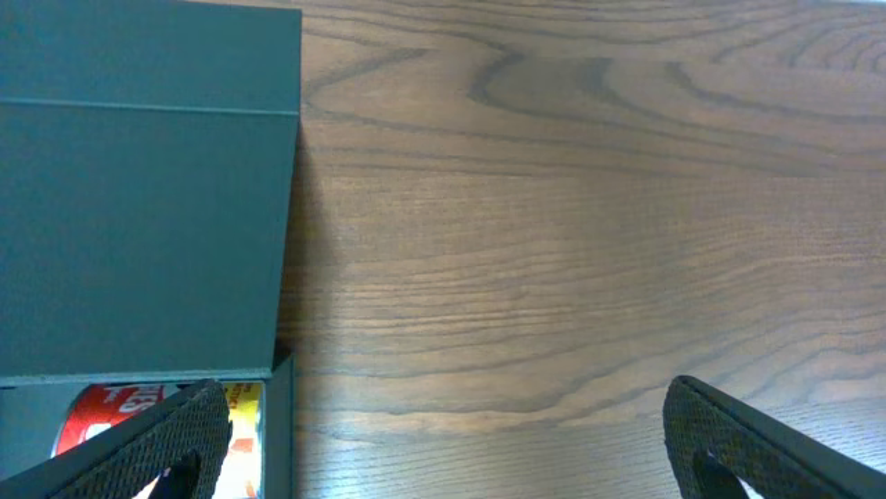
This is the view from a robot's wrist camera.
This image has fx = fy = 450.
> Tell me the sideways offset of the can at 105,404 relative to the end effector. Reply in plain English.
Measured sideways from the fingers, the position of the can at 105,404 is 18.0 centimetres left.
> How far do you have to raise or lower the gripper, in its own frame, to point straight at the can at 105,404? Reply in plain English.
For the arm to point straight at the can at 105,404, its up/down shift in the gripper's frame is 10.5 centimetres down.
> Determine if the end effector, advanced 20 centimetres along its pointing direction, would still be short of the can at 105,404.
no
